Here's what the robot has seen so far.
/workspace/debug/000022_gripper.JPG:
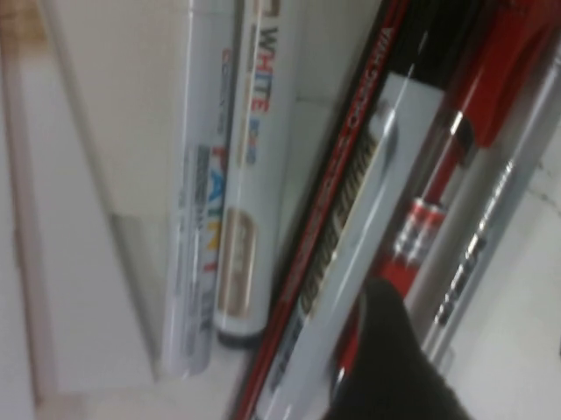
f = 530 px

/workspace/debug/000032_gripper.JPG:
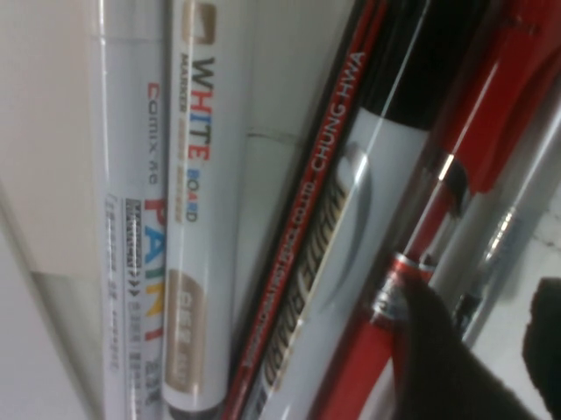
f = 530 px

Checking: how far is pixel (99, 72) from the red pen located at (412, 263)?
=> About 8 cm.
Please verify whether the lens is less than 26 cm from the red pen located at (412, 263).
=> Yes.
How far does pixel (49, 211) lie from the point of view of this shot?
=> About 13 cm.
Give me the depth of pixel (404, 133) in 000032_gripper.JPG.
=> About 11 cm.
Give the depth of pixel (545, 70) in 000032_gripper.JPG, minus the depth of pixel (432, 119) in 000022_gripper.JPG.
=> -4 cm.
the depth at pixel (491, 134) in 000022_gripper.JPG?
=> About 15 cm.
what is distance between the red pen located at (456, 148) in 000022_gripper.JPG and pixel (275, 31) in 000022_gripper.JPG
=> About 6 cm.
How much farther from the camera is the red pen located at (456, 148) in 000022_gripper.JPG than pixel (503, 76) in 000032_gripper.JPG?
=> 4 cm.
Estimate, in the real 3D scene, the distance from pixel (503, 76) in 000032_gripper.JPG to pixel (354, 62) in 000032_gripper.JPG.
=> About 3 cm.
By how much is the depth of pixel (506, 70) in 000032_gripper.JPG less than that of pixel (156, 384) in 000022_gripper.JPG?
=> 9 cm.
